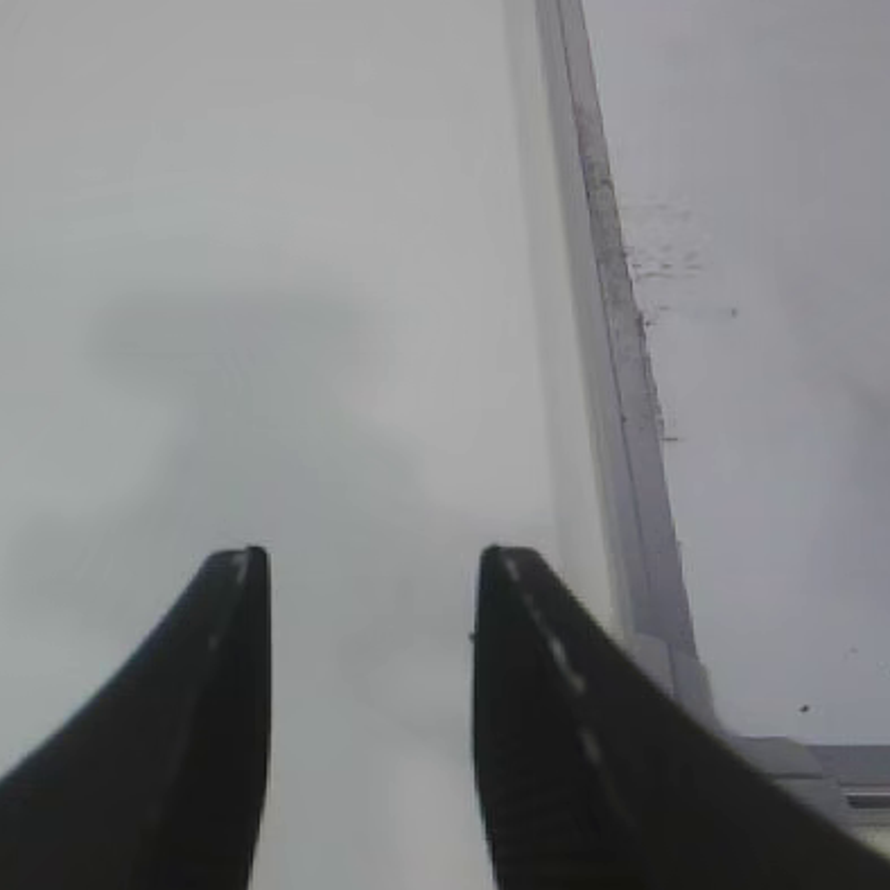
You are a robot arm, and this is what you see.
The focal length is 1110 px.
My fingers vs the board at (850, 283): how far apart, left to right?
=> Should be 17.1 cm right.
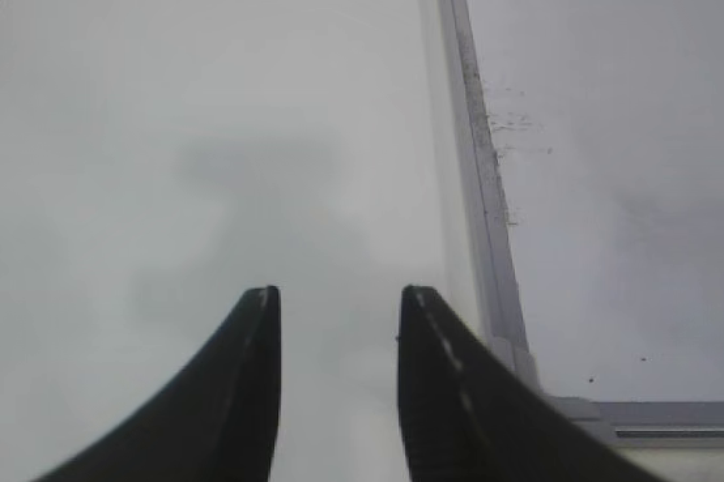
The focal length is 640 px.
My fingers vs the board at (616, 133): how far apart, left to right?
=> Should be 17.0 cm right.
